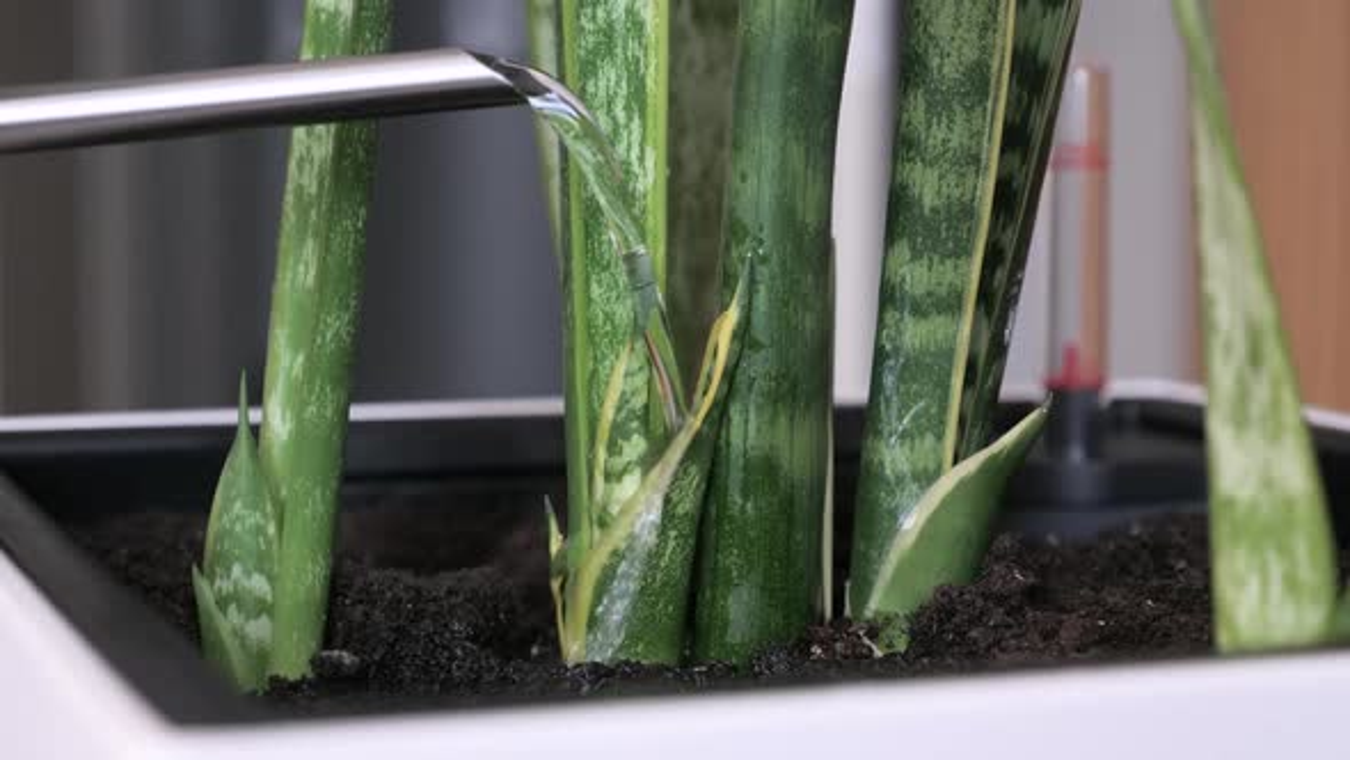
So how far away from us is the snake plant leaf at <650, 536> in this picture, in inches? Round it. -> 21 inches
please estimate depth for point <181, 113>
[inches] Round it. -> 20 inches
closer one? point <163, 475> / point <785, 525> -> point <785, 525>
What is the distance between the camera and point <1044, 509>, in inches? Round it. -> 32 inches
